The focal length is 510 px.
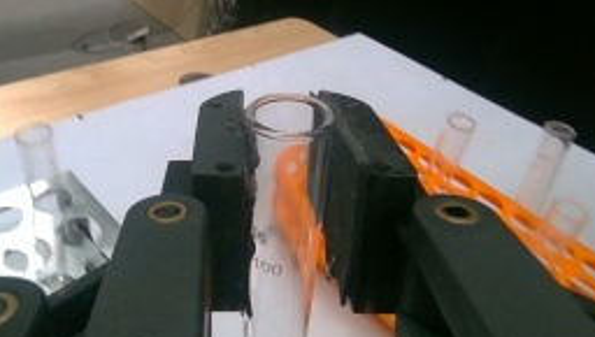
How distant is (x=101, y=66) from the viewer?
0.494 metres

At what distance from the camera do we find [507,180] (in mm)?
460

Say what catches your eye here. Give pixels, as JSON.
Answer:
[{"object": "clear glass test tube", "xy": [280, 208]}]

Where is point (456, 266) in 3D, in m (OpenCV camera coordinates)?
(0.019, 0.012, 0.066)

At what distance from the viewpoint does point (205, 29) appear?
1.933 metres

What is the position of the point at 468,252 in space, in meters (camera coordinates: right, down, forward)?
(0.021, 0.010, 0.068)

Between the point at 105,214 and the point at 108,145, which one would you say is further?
the point at 108,145

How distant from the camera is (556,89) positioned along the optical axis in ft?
3.635

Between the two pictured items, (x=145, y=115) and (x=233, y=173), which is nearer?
(x=233, y=173)

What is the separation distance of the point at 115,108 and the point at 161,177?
0.312 feet

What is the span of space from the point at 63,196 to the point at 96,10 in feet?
6.956

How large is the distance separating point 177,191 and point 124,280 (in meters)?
0.028

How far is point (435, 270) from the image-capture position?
7.0cm

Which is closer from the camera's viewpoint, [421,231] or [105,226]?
[421,231]

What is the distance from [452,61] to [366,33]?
262 millimetres

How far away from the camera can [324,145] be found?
0.290 ft

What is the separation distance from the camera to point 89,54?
1.755 metres

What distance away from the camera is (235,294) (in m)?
0.088
